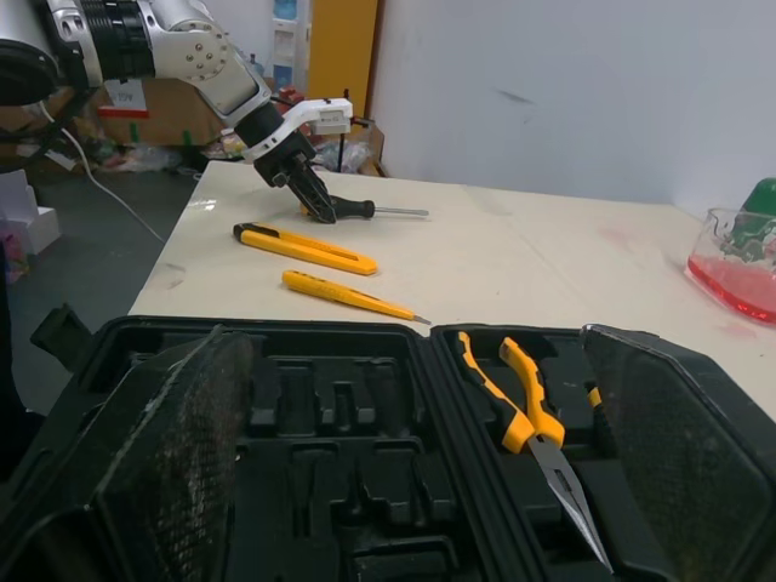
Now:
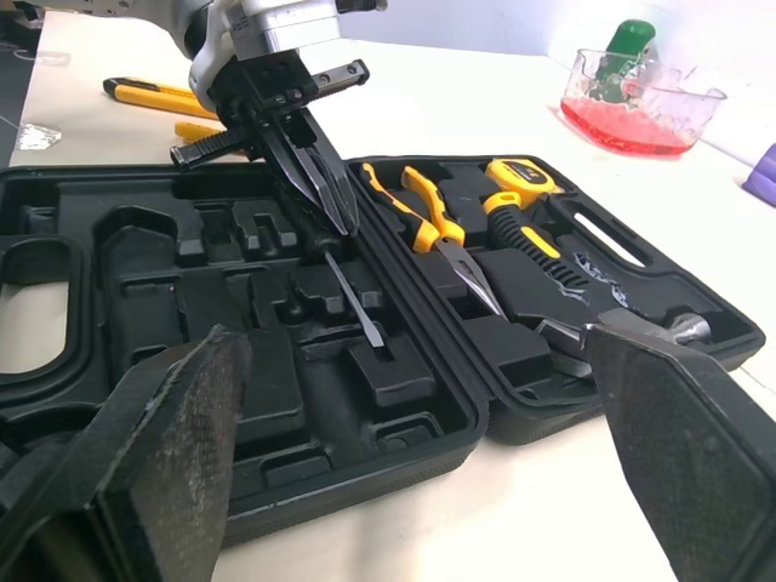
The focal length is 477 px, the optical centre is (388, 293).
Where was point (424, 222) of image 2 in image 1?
[518, 413]
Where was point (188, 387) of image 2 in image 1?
on the gripper
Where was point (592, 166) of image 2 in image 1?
[727, 340]
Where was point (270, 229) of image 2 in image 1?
[349, 400]
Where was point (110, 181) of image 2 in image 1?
[209, 332]
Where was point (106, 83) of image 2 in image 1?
[235, 227]
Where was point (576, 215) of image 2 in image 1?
hidden
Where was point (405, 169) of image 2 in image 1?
[504, 340]
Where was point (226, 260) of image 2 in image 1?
[297, 432]
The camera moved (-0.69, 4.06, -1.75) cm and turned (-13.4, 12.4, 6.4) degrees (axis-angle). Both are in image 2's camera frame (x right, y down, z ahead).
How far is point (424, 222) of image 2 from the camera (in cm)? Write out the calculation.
In image 1: (518, 413)
Lens distortion: small
Corrected for the turn = (518, 413) rotated by (13.4, -12.4, -6.4) degrees = (415, 288)
Disparity in y = 288 − 222 = 66 px
Pixels from centre = 288 − 293 = -5 px
Depth = (focal length × move down − pixels from centre × move ahead) / disparity = (477 × 4.06 − (-5) × (-1.75)) / 66 = (1936.62 − 8.75) / 66 = 1927.87 / 66 = 29.2 cm
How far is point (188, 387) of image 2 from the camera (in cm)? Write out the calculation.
In image 1: it moves with the camera, so can't triangulate
Depth ≈ 6.8 cm
